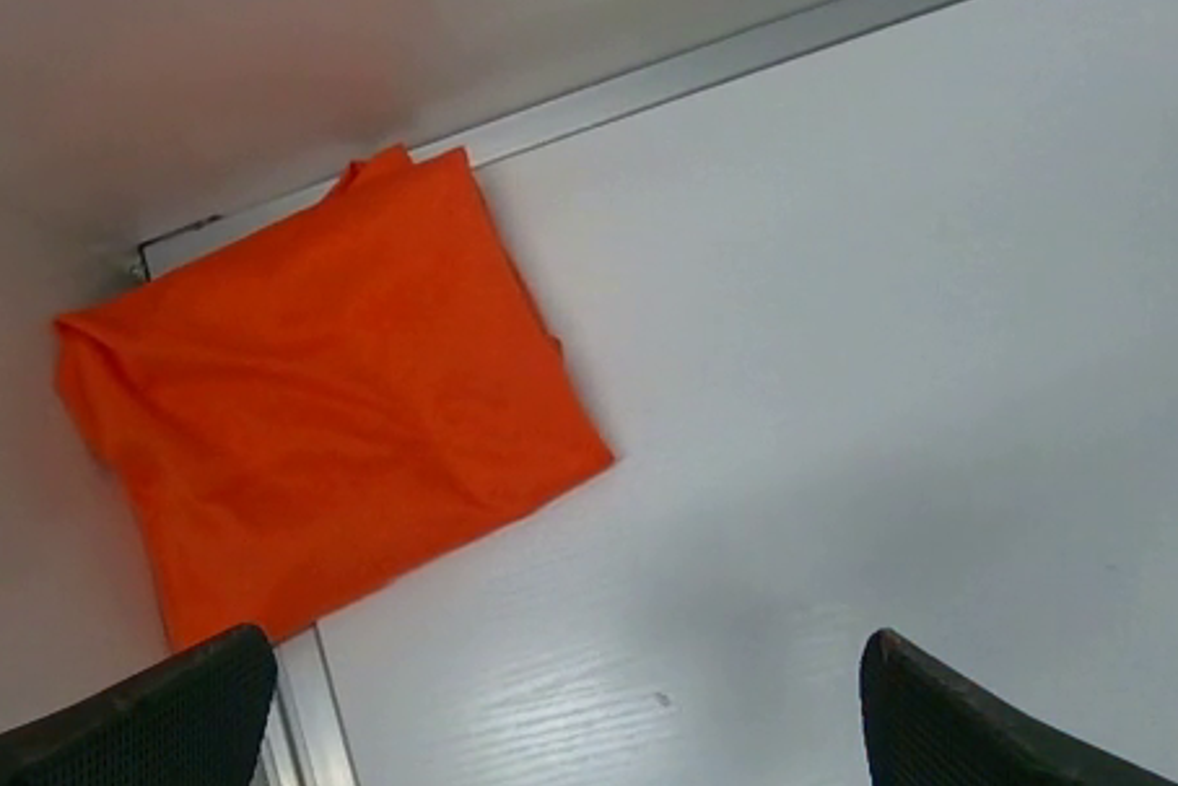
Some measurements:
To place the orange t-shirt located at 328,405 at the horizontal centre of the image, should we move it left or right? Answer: right
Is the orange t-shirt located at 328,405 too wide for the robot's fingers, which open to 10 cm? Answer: yes
